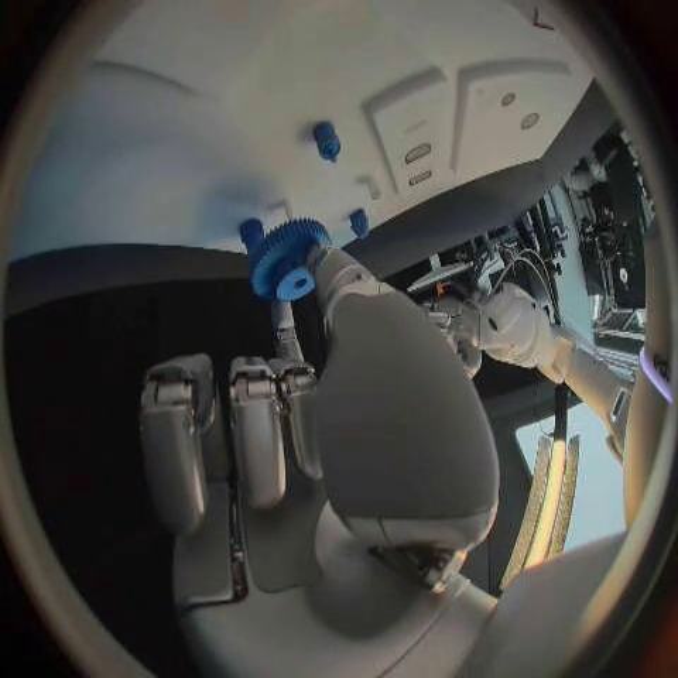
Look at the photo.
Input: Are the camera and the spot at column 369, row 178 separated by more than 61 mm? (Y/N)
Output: Y.
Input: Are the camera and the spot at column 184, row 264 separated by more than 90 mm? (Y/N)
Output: Y.
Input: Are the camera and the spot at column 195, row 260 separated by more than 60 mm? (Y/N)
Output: Y.
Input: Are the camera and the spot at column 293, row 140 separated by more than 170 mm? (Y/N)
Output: N.
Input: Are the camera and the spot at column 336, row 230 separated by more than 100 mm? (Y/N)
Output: Y.
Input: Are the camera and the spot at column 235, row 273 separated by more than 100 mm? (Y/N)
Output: Y.
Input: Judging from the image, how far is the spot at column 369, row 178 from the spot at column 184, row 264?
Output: 193 mm.
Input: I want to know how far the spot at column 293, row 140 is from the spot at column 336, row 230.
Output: 142 mm.
